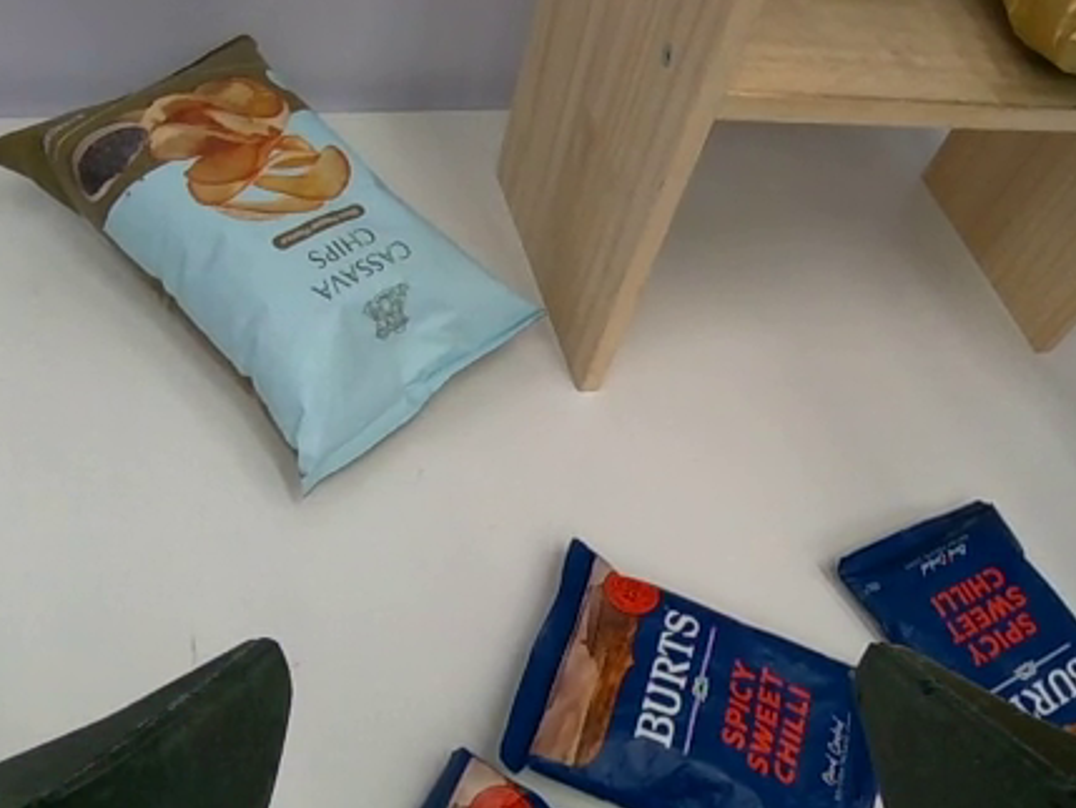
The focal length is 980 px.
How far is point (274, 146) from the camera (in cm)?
53.3
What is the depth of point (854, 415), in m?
0.662
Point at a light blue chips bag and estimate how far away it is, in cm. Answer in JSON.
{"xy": [334, 299], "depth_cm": 50.5}
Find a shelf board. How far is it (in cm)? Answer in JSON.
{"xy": [881, 23], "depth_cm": 51.0}
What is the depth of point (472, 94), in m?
0.726
